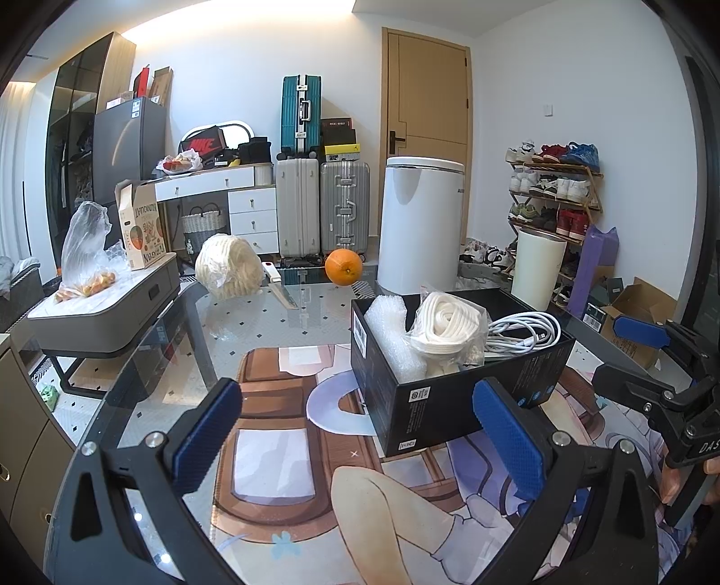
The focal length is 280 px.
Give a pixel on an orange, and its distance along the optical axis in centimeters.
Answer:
[343, 267], 44.5 centimeters

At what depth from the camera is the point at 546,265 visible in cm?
34.1

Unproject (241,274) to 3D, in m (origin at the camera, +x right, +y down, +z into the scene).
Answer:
(-0.183, -0.039, 0.406)

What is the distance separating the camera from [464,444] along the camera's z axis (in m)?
0.184

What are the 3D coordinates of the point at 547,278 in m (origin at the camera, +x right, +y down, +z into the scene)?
(0.289, -0.031, 0.351)

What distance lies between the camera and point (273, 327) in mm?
344

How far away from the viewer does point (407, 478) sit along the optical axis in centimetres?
16.0

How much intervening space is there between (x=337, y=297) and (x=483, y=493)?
34.8cm

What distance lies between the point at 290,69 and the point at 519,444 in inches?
102.19

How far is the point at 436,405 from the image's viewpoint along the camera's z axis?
162mm

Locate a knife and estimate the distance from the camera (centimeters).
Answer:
(281,288), 46.2 centimeters

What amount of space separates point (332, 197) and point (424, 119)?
1.247 metres

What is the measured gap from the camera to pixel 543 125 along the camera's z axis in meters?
1.356

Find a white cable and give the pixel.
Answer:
[527,335]

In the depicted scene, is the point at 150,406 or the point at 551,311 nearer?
the point at 150,406

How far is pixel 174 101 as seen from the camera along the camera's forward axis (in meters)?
1.526

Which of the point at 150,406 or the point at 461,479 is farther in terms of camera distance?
the point at 150,406

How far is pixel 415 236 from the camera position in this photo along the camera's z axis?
16.33 inches

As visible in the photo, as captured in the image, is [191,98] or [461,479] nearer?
[461,479]

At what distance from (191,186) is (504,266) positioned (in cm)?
234.9
